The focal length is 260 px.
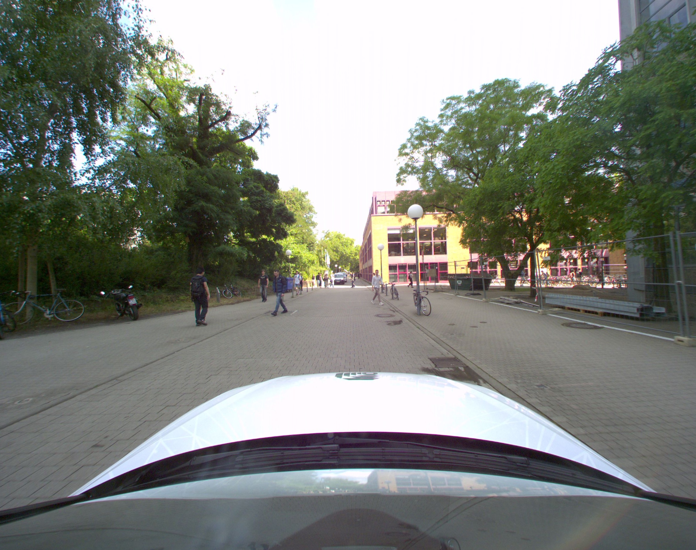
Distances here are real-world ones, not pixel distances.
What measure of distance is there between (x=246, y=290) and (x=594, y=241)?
59.8 ft

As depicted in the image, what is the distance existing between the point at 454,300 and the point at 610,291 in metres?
16.1

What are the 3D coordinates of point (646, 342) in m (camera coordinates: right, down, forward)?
(5.57, 1.28, 4.93)

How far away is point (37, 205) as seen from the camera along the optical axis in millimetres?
6339

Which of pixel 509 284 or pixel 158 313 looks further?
pixel 509 284

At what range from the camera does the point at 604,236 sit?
659 cm

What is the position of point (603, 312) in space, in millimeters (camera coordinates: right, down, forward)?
(7140, 1085, 7413)

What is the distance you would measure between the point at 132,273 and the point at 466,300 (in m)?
15.6

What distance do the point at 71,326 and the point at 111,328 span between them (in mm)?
1279

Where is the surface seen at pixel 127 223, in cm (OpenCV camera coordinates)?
(-741, -162, 857)

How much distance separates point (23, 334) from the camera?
6.61 meters

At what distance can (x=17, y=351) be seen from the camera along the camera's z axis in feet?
17.6

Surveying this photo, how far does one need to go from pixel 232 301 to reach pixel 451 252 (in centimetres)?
2807

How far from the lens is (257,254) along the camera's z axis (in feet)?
70.5

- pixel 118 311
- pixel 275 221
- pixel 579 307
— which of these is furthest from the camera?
pixel 275 221

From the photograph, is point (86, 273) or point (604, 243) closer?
point (604, 243)

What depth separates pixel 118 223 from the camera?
25.4 feet

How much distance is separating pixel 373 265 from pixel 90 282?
27.4 m

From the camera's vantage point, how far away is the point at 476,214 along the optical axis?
1190 cm

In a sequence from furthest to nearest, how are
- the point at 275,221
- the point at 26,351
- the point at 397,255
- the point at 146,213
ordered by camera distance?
1. the point at 397,255
2. the point at 275,221
3. the point at 146,213
4. the point at 26,351

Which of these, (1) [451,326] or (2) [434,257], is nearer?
(1) [451,326]

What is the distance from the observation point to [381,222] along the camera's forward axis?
34.3 m

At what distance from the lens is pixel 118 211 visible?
7.60 metres
